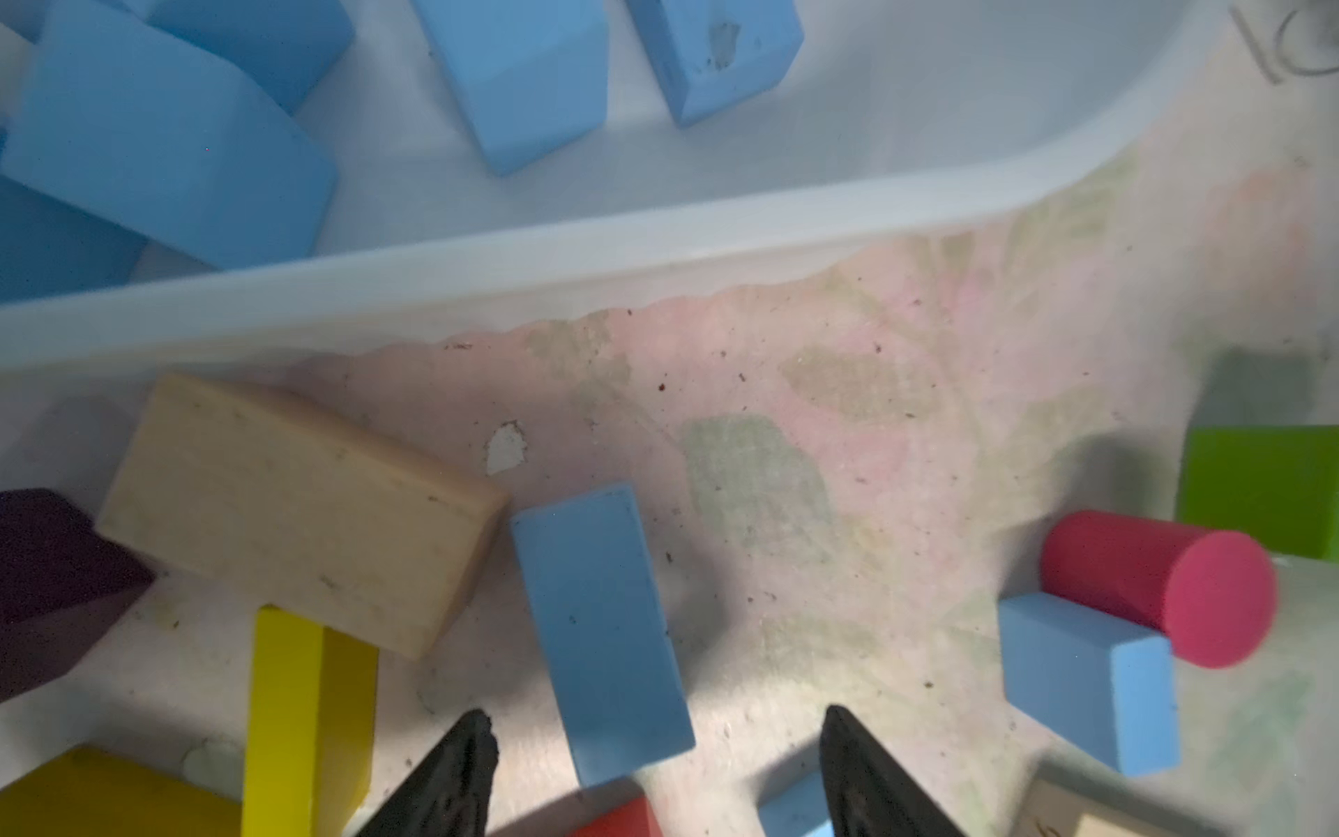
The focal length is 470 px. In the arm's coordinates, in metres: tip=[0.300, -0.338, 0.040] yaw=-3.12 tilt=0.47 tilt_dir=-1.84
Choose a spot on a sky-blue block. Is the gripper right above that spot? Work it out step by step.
Sky-blue block: pixel (583, 556)
Spot straight below the gripper: (649, 690)
Gap right in the picture ≈ -0.014 m
Gap up in the picture ≈ 0.029 m
Picture right, in the arm's axes = (cos(yaw), sin(yaw)) = (cos(-3.12), sin(-3.12)) = (-1.000, -0.022)
Picture up, in the arm's axes = (-sin(yaw), cos(yaw)) = (0.022, -1.000)
Move = gap right * picture right + gap up * picture up = -0.014 * (-1.000, -0.022) + 0.029 * (0.022, -1.000) = (0.015, -0.029) m
Target = tip + move = (0.300, -0.338) + (0.015, -0.029) = (0.315, -0.367) m
Distance to move = sqrt(0.015^2 + (-0.029)^2) = 0.033 m
Lined up (within 0.02 m)? 0.033 >= 0.02, so no
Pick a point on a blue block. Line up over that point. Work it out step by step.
Blue block: pixel (523, 54)
Spot straight below the gripper: (649, 690)
Gap right in the picture ≈ -0.024 m
Gap up in the picture ≈ 0.117 m
Picture right, in the arm's axes = (cos(yaw), sin(yaw)) = (cos(-3.12), sin(-3.12)) = (-1.000, -0.022)
Picture up, in the arm's axes = (-sin(yaw), cos(yaw)) = (0.022, -1.000)
Move = gap right * picture right + gap up * picture up = -0.024 * (-1.000, -0.022) + 0.117 * (0.022, -1.000) = (0.027, -0.116) m
Target = tip + move = (0.300, -0.338) + (0.027, -0.116) = (0.327, -0.454) m
Distance to move = sqrt(0.027^2 + (-0.116)^2) = 0.119 m
Already lined up (within 0.02 m)? 0.119 >= 0.02, so no
